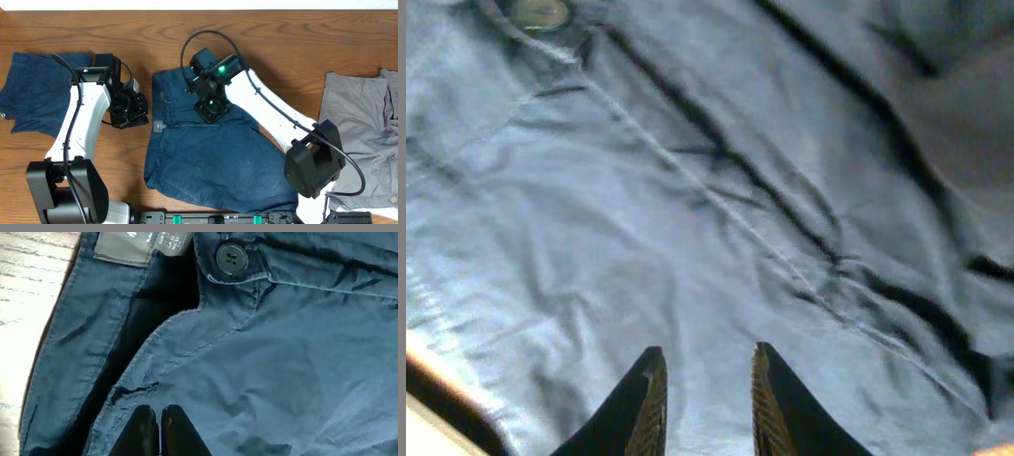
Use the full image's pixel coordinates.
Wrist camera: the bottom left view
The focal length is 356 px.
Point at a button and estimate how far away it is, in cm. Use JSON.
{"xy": [232, 260], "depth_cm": 17.9}
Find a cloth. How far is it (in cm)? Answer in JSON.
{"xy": [299, 340], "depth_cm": 26.2}
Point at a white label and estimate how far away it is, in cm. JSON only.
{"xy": [141, 236], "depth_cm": 18.4}
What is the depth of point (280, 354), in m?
0.265
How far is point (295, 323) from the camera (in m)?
0.241
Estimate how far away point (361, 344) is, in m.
0.287
